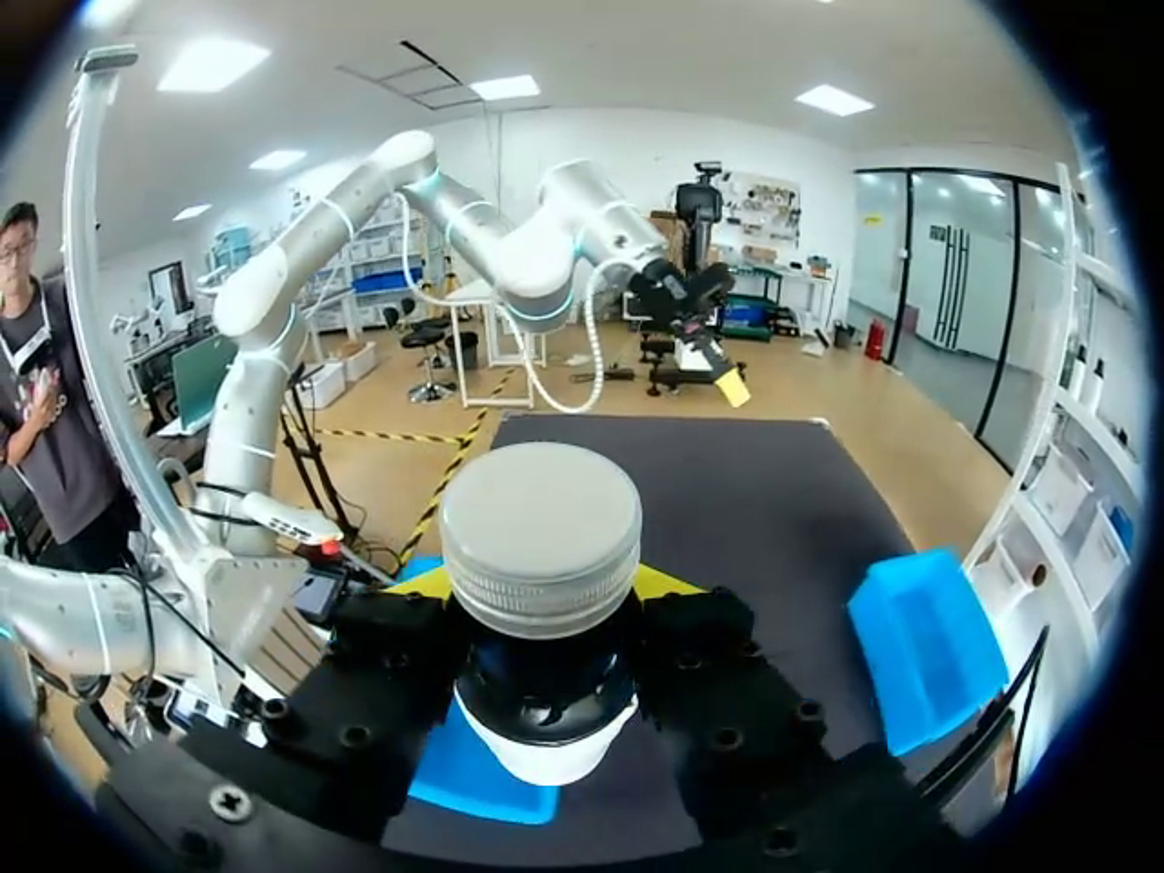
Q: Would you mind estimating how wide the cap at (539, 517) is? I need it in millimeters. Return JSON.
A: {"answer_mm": 39}
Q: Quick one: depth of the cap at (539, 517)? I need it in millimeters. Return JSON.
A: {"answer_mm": 74}
